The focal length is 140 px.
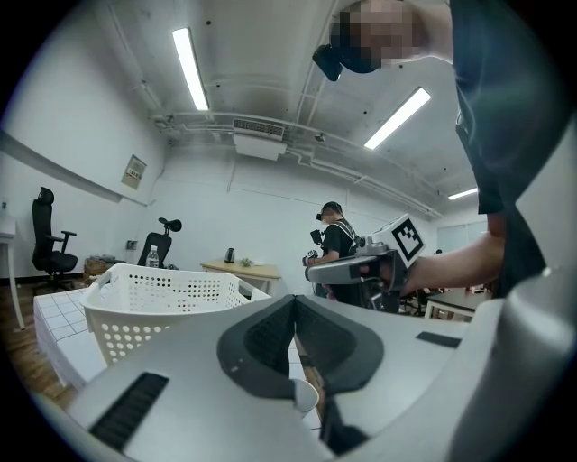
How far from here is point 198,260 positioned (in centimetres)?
237.3

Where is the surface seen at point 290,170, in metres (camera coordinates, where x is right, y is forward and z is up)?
(0.018, 2.892, 1.349)

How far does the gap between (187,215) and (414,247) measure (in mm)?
3237

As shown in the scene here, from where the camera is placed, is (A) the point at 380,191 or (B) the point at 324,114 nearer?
(B) the point at 324,114

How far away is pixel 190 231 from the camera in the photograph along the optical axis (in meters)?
2.393

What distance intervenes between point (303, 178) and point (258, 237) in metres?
1.634

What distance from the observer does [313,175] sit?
117.06 inches

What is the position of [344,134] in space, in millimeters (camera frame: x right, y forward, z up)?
(1195, 2490, 2082)

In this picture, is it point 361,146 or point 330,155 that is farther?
point 330,155

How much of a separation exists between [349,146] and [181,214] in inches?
153.73

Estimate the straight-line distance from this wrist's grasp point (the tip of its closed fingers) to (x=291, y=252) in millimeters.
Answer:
2635

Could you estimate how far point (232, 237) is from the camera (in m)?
2.542

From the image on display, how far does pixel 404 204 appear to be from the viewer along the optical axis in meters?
3.452

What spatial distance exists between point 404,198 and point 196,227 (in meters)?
5.253

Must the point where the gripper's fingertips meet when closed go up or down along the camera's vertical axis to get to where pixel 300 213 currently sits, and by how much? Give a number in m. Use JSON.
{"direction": "up", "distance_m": 0.410}

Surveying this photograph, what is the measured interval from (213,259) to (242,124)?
2.530m

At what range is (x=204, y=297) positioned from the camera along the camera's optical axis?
1.233 ft

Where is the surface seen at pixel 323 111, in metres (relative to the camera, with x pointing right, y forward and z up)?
(0.619, 2.018, 2.217)

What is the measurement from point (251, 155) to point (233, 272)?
2394 millimetres

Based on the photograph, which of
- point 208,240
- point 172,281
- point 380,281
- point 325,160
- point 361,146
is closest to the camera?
point 380,281

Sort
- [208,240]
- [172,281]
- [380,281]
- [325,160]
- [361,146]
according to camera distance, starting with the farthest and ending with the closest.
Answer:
1. [325,160]
2. [208,240]
3. [361,146]
4. [172,281]
5. [380,281]

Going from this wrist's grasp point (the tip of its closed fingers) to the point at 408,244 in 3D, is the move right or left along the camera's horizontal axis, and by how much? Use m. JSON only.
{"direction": "right", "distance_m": 0.167}

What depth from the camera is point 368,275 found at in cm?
17.5

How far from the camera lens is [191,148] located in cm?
252.8

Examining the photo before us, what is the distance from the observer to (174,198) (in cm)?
237.8

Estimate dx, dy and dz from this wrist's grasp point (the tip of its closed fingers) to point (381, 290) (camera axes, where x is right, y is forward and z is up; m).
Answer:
(0.129, 0.061, -0.036)
